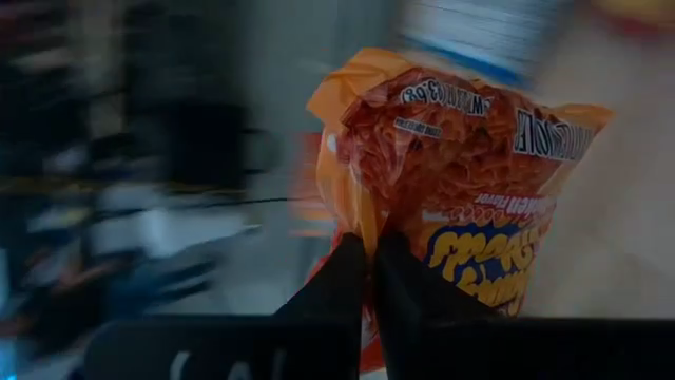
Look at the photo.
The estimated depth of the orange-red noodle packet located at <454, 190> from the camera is 0.11 meters.
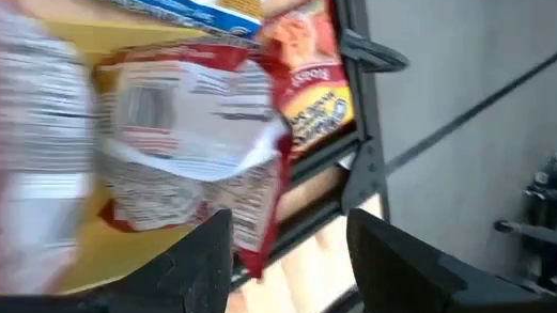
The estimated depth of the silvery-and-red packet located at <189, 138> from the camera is 0.15 meters.
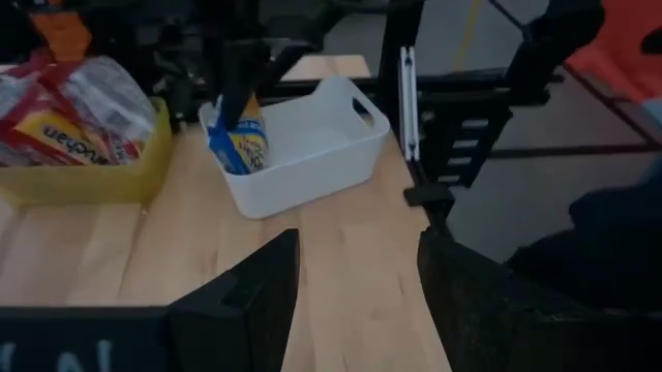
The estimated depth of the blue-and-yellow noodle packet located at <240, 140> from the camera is 0.35 meters.
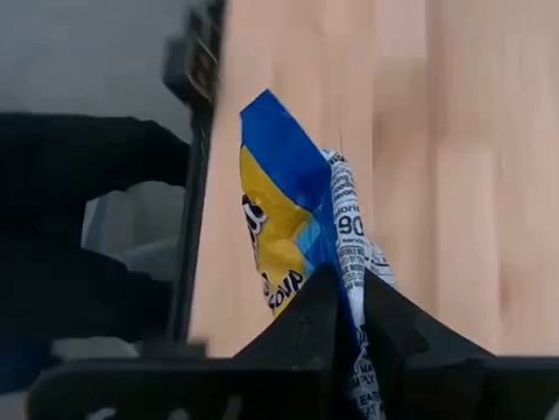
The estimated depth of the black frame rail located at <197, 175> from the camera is 0.35 meters.
